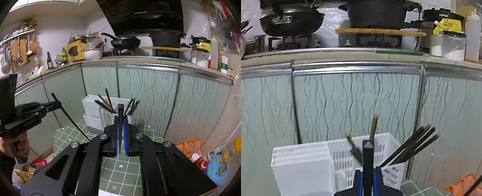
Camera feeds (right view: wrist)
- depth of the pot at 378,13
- 79.0cm
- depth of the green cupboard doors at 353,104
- 66.5cm
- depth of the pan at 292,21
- 72.4cm
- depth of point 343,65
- 62.0cm
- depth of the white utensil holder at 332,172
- 29.5cm
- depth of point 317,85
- 63.1cm
